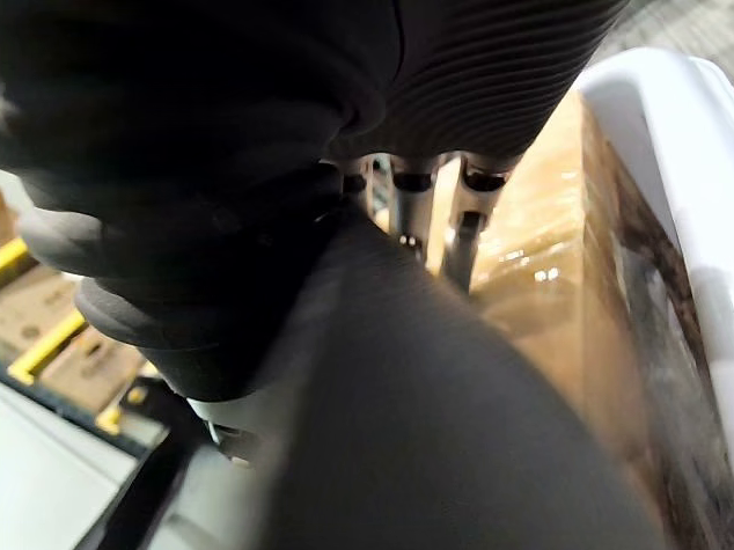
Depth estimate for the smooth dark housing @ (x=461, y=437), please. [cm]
The smooth dark housing @ (x=461, y=437) sits about 4.7 cm away.
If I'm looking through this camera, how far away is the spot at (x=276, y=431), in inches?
I'd estimate 1.7 in.
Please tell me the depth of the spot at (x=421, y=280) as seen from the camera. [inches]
Somewhere near 2.7 in.
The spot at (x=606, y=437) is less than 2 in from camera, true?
no
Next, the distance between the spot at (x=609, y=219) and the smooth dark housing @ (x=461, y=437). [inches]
Best guess: 5.1 in.
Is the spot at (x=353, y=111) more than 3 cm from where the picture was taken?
yes
